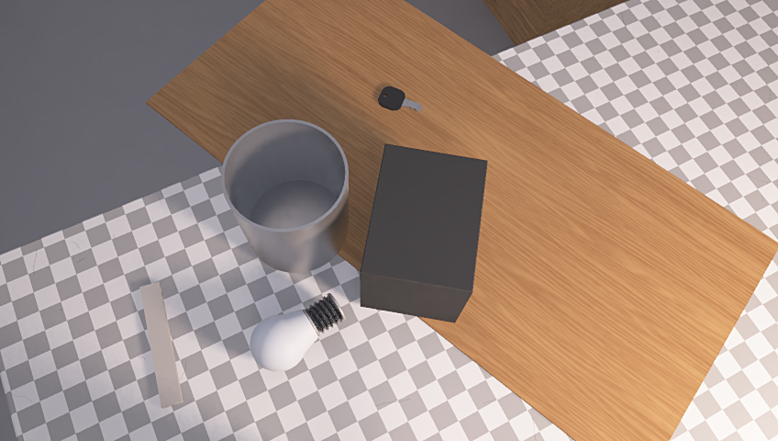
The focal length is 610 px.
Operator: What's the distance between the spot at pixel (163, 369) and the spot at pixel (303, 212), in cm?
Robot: approx. 17.0 cm
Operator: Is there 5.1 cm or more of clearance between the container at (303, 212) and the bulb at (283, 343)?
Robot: no
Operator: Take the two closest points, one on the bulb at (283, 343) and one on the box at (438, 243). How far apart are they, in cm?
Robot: approx. 1.7 cm
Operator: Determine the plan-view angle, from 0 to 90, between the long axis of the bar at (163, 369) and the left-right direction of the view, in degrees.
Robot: approx. 72°
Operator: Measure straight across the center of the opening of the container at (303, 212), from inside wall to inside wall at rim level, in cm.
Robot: approx. 8.8 cm
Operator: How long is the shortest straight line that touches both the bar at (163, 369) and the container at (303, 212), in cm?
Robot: approx. 8.0 cm
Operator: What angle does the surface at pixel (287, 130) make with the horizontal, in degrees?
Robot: approx. 89°
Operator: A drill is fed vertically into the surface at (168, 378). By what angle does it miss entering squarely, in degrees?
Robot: approx. 0°
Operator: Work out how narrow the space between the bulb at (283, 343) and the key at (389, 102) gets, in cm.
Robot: approx. 19.6 cm
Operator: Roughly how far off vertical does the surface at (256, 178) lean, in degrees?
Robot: approx. 1°
